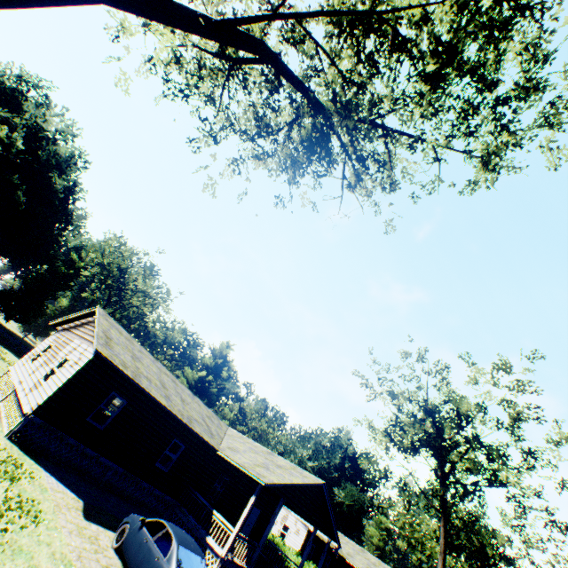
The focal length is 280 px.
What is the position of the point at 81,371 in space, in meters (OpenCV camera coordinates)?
(-9.80, 4.23, 13.73)

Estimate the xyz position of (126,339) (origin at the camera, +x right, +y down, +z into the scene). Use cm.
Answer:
(-1019, 359, 1838)

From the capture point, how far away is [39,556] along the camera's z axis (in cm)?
697

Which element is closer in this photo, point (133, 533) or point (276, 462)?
point (133, 533)

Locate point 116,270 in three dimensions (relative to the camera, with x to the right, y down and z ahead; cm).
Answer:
(-3019, -248, 5125)

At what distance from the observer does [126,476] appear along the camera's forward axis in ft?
50.1

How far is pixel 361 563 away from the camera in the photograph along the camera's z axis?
36.2 m

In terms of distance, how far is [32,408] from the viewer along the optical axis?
41.5ft

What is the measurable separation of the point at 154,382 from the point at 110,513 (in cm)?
615

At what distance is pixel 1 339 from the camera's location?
40562 mm

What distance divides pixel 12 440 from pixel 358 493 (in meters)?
60.5

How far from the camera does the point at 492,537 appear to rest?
3950cm

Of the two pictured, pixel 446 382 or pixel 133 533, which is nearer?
pixel 133 533

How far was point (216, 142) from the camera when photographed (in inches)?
521

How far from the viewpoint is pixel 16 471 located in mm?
9914

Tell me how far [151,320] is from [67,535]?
7193cm

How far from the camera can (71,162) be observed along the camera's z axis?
6675 cm

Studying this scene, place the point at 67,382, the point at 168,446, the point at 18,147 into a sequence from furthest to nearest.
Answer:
the point at 18,147
the point at 168,446
the point at 67,382

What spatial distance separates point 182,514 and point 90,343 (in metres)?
11.2

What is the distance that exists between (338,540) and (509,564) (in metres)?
37.4

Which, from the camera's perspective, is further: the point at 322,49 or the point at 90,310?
the point at 90,310

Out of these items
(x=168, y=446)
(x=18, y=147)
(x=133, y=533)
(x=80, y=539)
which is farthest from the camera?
(x=18, y=147)

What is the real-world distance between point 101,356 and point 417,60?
644 inches
